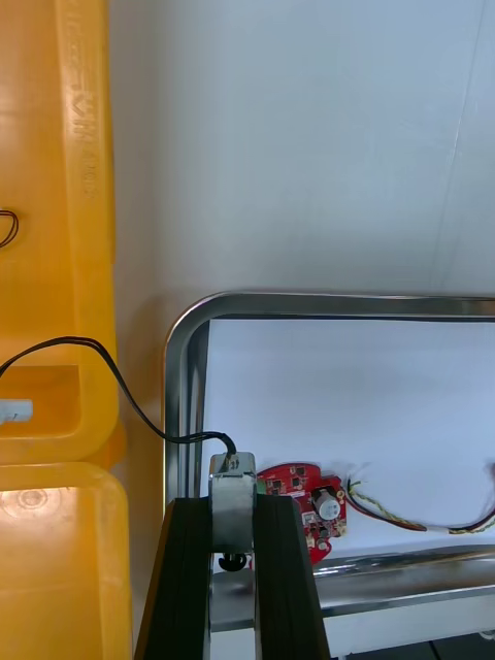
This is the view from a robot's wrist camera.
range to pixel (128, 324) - 24.5 centimetres
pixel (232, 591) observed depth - 30.8 centimetres
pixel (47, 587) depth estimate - 28.7 centimetres
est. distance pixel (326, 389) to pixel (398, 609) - 25.7 centimetres
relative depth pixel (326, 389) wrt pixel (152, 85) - 7.1 centimetres
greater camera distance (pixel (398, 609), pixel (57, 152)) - pixel (398, 609)
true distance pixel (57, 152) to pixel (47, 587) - 29.3 centimetres
